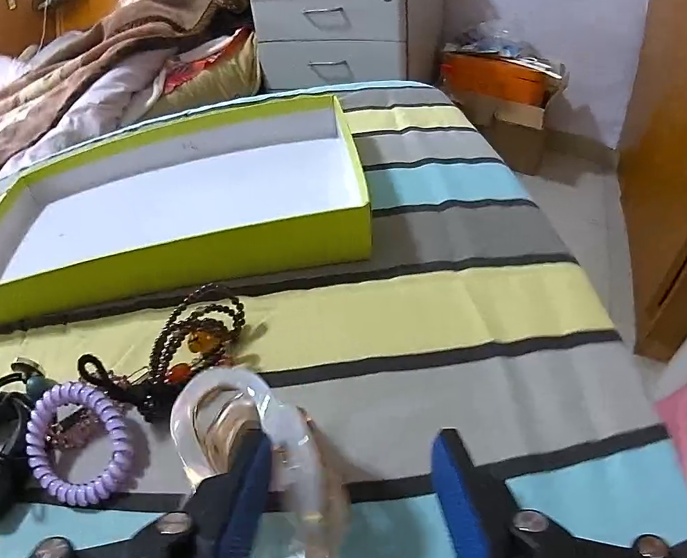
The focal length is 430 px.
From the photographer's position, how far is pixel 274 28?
3.036 feet

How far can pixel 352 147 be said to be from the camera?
23.8cm

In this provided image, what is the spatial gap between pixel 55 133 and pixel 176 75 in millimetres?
379

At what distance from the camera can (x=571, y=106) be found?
3.842 feet

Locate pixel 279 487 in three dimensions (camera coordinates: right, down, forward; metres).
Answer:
(-0.018, 0.056, 0.104)

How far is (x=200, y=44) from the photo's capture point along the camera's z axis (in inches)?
38.37

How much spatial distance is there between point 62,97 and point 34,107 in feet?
0.384

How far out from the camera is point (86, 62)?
2.896 feet

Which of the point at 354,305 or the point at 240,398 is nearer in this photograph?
the point at 240,398

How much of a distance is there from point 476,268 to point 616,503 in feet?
0.420

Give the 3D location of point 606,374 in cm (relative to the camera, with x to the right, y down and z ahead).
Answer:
(11.4, 3.8, 15.6)

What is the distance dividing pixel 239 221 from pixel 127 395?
0.414ft

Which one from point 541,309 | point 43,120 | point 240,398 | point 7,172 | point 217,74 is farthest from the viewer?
point 217,74

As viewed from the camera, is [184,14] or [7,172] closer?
[7,172]

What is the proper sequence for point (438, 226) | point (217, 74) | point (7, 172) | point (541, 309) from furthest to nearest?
point (217, 74) > point (7, 172) > point (438, 226) > point (541, 309)

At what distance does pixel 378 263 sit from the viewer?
213 millimetres

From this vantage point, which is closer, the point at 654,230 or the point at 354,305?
the point at 354,305

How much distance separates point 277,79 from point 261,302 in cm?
100.3

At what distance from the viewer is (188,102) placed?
87.9cm

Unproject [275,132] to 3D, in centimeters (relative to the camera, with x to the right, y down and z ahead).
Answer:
(-5.1, -11.2, 31.0)

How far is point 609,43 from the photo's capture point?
3.193 ft

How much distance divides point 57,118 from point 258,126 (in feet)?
2.070

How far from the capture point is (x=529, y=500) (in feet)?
0.409
